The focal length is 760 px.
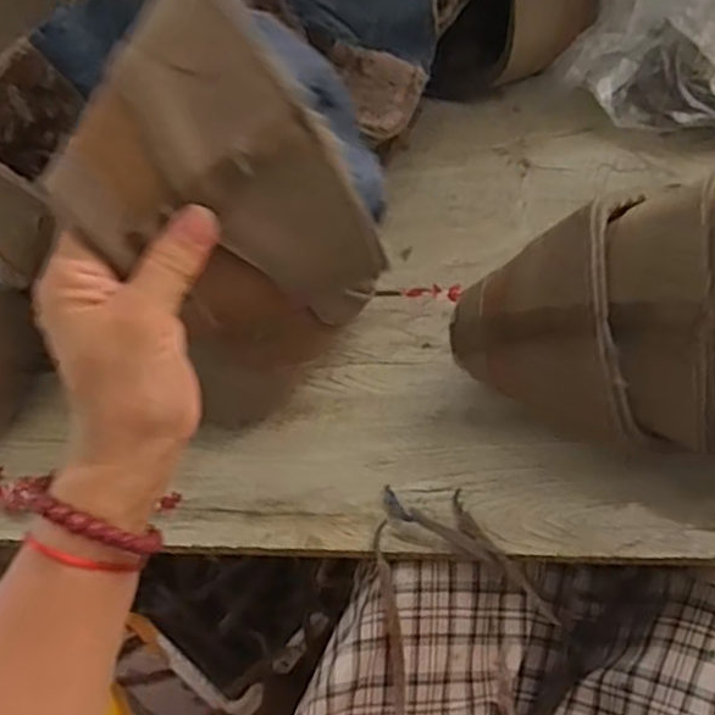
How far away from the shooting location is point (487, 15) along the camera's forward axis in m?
0.735

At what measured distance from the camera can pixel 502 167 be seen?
2.263 ft

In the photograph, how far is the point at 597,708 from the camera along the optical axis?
512mm

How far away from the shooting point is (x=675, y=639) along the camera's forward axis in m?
0.500

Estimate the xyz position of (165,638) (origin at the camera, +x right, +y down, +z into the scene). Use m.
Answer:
(-0.220, 0.325, 0.889)

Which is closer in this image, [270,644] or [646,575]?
[646,575]

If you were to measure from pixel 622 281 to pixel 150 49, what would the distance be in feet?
0.919

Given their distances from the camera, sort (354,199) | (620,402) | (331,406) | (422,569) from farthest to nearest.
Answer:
(331,406), (422,569), (620,402), (354,199)

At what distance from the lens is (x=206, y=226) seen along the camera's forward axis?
339 mm

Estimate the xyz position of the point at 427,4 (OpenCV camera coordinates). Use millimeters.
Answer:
(57, -280, 624)

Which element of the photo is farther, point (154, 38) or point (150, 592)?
point (150, 592)

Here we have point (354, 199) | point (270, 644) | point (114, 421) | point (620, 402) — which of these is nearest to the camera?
point (114, 421)

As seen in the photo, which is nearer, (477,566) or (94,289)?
(94,289)

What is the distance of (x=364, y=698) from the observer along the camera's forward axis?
0.480 metres

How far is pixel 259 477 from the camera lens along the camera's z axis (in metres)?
0.565

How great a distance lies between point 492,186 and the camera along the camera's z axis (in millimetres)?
680

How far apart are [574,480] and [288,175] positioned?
0.294m

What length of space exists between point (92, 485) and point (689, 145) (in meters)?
0.579

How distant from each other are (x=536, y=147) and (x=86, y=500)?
1.721 feet

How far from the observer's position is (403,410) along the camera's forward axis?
1.869ft

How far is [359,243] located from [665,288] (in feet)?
0.595

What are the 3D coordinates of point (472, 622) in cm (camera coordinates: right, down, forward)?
(7.9, 18.2, 50.8)

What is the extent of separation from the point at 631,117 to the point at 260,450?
43.4 centimetres
